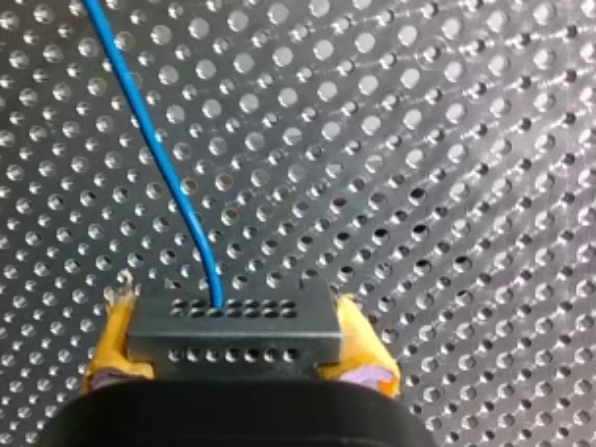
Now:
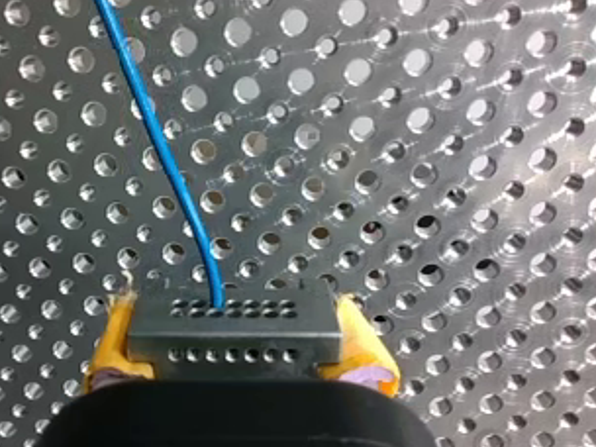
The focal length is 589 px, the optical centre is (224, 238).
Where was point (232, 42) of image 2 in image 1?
[244, 108]
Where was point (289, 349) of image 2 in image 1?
moved
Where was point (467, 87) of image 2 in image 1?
[406, 141]
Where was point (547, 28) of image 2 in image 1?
[459, 103]
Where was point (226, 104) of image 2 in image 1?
[239, 150]
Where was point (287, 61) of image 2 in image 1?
[282, 122]
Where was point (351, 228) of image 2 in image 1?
[328, 237]
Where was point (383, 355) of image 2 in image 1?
on the gripper
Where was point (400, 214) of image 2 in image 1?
[362, 227]
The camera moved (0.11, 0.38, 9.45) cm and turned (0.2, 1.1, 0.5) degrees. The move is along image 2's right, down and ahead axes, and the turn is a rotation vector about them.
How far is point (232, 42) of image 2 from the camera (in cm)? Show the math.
In image 1: (244, 108)
Lens distortion: small
Corrected for the turn = (244, 108) rotated by (-0.2, -1.1, -0.5) degrees = (232, 110)
Shift in y = 110 - 42 = 68 px
Pixels from centre = 110 - 238 = -128 px
Depth = (focal length * move down - pixels from centre * move ahead) / shift = (589 * 0.38 - (-128) * 9.45) / 68 = (223.82 - (-1209.6)) / 68 = 1433.42 / 68 = 21.1 cm
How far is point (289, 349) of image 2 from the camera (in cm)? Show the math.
In image 1: it moved, so can't triangulate
Depth ~ 11.4 cm
